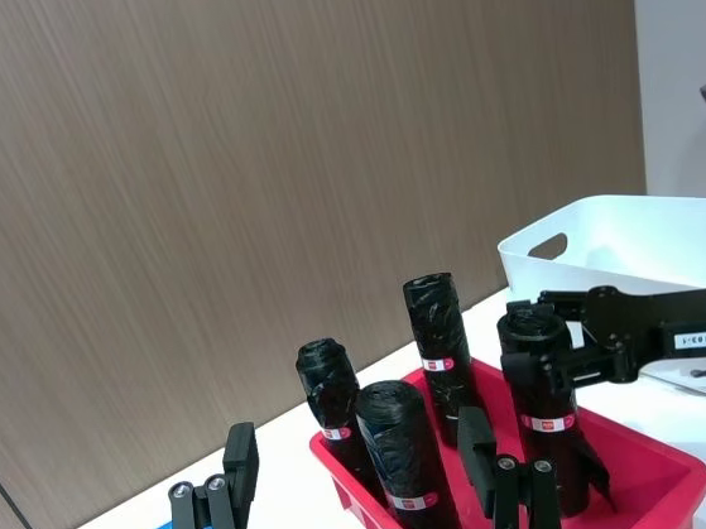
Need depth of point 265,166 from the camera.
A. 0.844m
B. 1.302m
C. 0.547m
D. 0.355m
C.
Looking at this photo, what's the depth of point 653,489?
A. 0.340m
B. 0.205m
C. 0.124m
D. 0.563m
A.
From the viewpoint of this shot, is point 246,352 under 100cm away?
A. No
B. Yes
B.
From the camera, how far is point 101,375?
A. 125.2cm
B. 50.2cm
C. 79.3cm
B.
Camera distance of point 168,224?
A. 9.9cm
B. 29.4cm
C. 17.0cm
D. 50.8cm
D.
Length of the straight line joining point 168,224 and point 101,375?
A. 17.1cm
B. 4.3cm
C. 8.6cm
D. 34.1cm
A.
